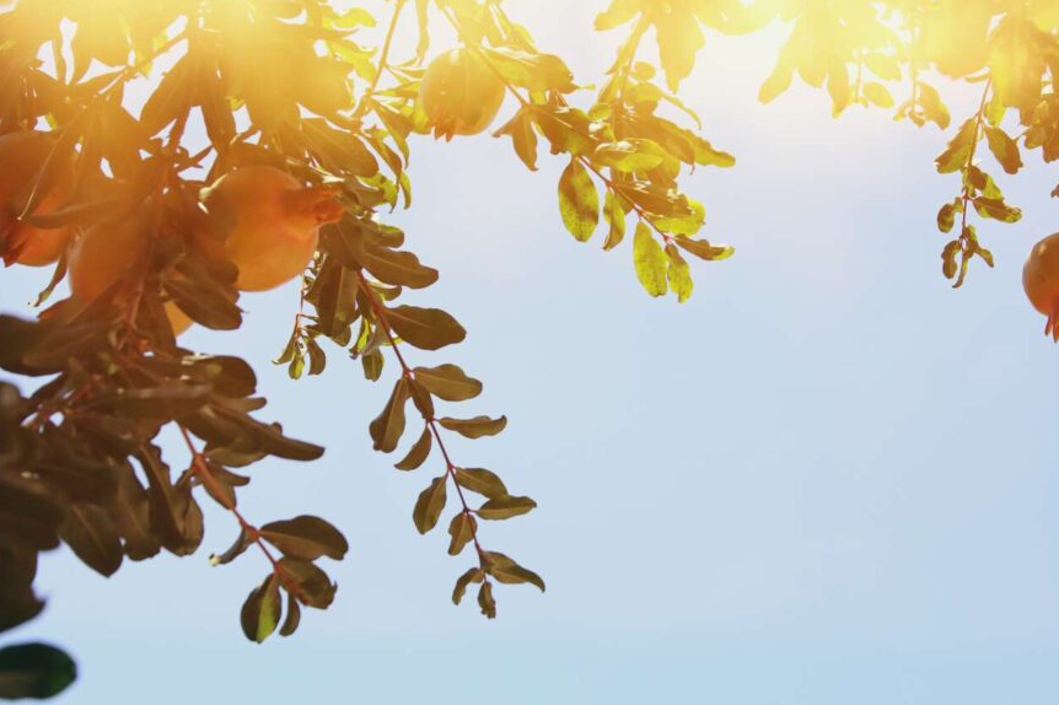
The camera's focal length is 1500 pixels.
Report the point-to-point distance between the orange pomegranate at (x=269, y=222) and the leaf at (x=306, y=538). I need it in inches. Leave out the unit. -> 7.5
Who is nearer to the camera, the spot at pixel (x=106, y=351) or the spot at pixel (x=101, y=160)? -> spot at pixel (x=106, y=351)
I'm trying to tell which is farther from the camera, the spot at pixel (x=992, y=39) or the spot at pixel (x=280, y=23). -> spot at pixel (x=280, y=23)
Compute the norm of the vector from the spot at pixel (x=106, y=351) to the spot at pixel (x=992, y=39). I need it in inches. Leave out the unit. -> 19.4
Judging from the image, how far is the spot at pixel (x=101, y=160) from the spot at pixel (x=280, y=23)? I need it in inches. Leave out the unit. -> 5.5
